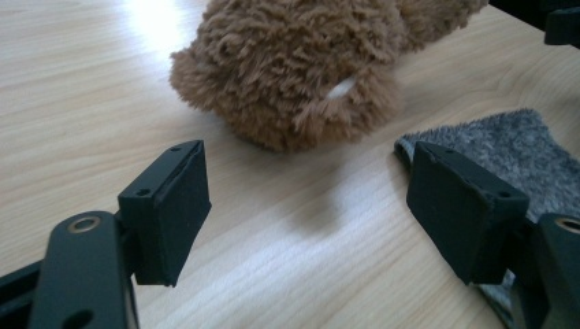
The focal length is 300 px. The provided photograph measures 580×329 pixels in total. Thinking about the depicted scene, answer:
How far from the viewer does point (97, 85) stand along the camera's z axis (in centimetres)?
25.3

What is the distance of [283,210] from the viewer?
19.9 centimetres

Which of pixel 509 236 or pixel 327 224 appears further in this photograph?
pixel 327 224

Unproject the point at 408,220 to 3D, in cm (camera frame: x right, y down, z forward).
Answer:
(8.1, 3.8, 20.4)

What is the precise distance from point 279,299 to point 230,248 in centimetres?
4.1

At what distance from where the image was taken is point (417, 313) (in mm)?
168

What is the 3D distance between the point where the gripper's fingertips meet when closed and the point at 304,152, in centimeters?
12.4

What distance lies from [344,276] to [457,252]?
4.10 inches

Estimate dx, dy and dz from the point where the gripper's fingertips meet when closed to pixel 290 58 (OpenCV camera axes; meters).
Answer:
(-0.004, -0.052, 0.051)

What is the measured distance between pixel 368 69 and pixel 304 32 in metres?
0.039

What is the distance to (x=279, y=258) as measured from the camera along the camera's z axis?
0.589 ft

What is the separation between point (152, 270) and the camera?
0.251ft

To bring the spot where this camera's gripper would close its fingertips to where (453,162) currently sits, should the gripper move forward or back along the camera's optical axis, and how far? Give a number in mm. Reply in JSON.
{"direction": "back", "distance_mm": 19}

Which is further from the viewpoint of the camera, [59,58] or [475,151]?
[59,58]

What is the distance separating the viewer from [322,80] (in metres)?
0.164

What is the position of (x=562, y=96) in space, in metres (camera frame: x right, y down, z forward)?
(0.288, -0.072, 0.312)

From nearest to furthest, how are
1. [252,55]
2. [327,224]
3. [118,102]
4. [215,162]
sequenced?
[252,55] < [327,224] < [215,162] < [118,102]

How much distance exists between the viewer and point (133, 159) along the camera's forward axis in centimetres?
21.1

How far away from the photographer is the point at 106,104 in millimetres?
240

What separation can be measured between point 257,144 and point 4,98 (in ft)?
0.673

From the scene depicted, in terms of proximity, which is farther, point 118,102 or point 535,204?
point 118,102

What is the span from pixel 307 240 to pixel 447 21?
19.0 centimetres

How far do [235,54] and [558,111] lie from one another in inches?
12.89

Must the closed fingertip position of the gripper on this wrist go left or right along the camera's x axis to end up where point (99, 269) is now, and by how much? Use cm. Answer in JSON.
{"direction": "left", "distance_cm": 4.1}

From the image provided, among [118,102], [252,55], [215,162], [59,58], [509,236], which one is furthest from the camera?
[59,58]

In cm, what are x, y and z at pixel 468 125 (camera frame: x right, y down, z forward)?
(15.1, -3.3, 25.0)

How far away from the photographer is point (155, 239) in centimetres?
7.3
